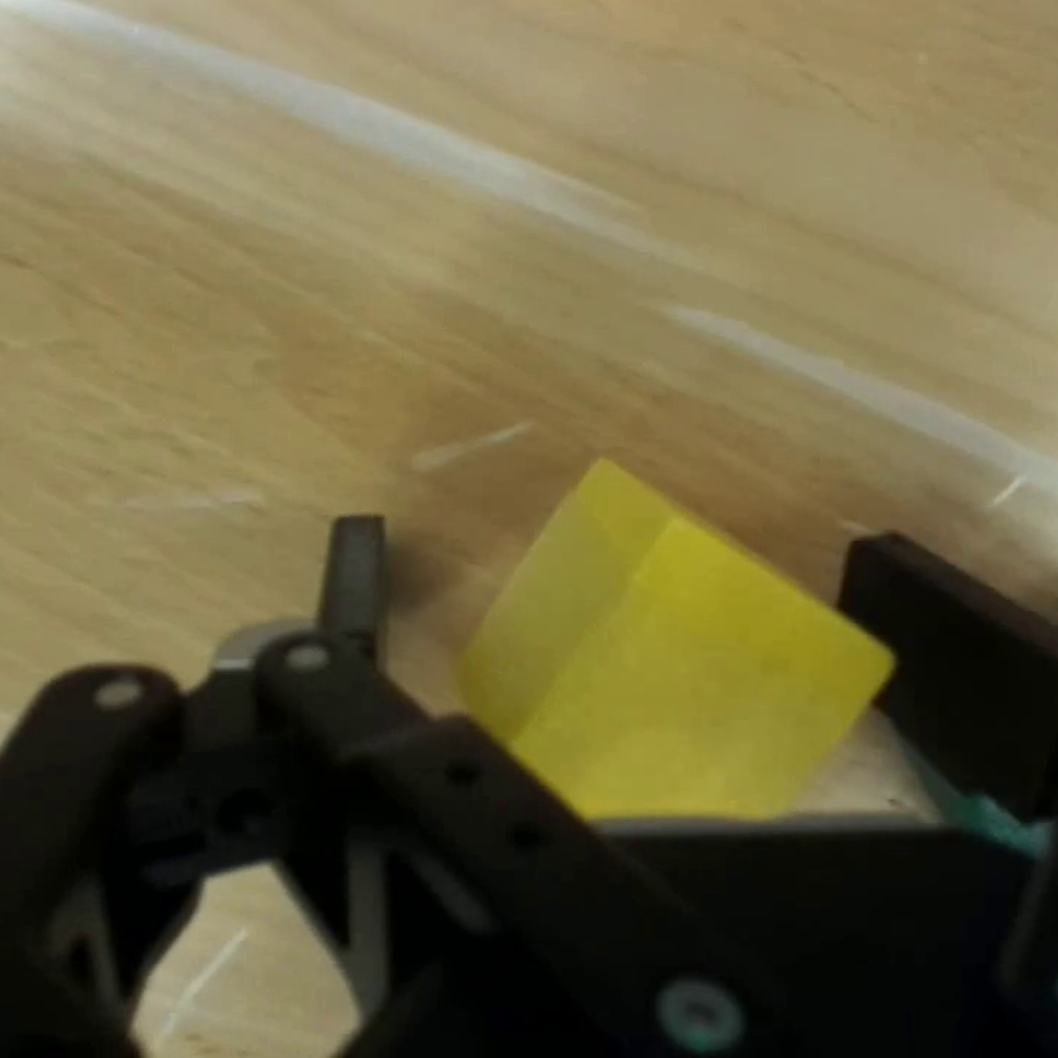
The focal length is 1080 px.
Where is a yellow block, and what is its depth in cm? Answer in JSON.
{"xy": [669, 678], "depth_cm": 13.0}
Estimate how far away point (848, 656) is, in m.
0.132
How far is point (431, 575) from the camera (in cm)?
16.6
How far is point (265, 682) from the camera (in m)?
0.116
